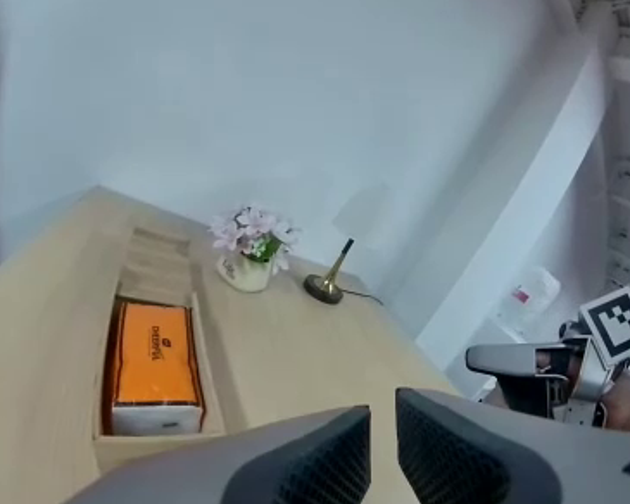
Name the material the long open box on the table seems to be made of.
Light wood

I want to know how far the spot at pixel 387,182 is from the camera.
Estimated at 101.8 centimeters.

Where along the depth axis is the spot at pixel 561,100, counting from the camera?
83.4 centimeters from the camera.

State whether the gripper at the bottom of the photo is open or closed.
Slightly open

Work out how far the container @ 154,259 is from the camera's viewpoint.
Estimated at 42.8 centimeters.

Find the depth of the tissue pack @ 154,358.
Roughly 25.8 centimeters.

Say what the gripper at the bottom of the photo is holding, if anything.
Nothing

